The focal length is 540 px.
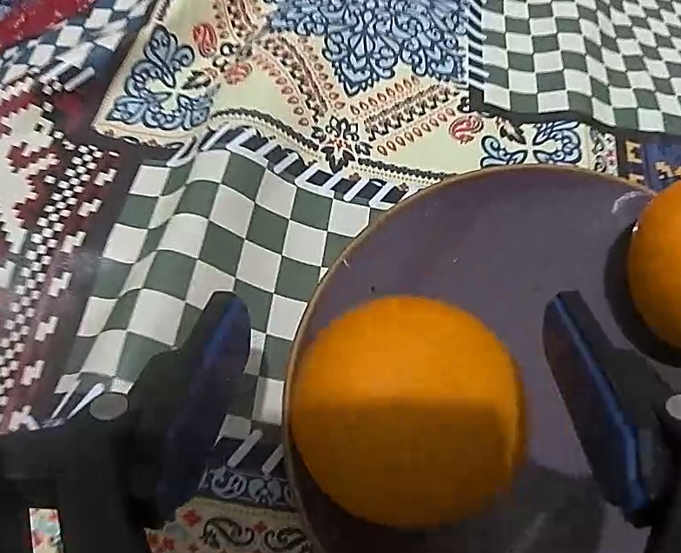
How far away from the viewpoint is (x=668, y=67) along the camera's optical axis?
248 millimetres

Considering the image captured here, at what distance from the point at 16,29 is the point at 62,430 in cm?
35.6

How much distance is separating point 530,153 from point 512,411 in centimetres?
13.7

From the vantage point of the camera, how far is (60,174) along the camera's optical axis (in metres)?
0.185

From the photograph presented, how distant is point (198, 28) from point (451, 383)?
7.66 inches

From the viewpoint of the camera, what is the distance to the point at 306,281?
0.617 ft

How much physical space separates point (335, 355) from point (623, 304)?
0.117 m

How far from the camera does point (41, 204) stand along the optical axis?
0.176 metres

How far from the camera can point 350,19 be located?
244mm

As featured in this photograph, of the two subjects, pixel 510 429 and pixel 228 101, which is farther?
pixel 228 101

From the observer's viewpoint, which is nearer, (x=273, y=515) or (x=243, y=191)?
(x=273, y=515)

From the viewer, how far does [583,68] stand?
24.0 centimetres

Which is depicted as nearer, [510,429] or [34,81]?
[510,429]

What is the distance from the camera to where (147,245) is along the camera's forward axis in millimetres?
173

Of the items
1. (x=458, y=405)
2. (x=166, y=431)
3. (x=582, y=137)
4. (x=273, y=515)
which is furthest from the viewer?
(x=582, y=137)

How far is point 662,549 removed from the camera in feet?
0.166

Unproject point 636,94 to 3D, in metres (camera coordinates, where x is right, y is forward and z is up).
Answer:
(0.157, 0.239, 0.092)

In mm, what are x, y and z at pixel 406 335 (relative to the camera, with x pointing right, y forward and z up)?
(16, 131, -15)

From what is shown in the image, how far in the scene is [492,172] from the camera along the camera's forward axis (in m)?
0.198

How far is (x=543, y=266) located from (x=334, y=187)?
0.085 m

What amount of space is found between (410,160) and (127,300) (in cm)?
12.7

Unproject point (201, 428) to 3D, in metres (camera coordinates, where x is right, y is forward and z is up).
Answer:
(-0.024, 0.089, -0.027)

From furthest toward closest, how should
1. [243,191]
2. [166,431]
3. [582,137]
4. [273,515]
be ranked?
[582,137], [243,191], [273,515], [166,431]
